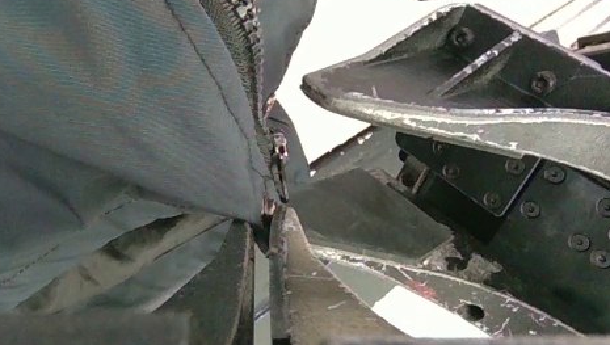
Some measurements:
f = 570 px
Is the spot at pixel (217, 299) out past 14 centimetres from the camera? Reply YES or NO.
NO.
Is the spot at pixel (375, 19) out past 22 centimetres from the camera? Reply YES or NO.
YES.
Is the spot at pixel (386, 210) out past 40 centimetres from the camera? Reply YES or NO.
NO.
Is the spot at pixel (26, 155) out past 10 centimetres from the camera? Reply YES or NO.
YES.
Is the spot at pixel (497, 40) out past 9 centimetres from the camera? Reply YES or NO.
YES.
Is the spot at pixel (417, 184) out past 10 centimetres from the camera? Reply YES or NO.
YES.
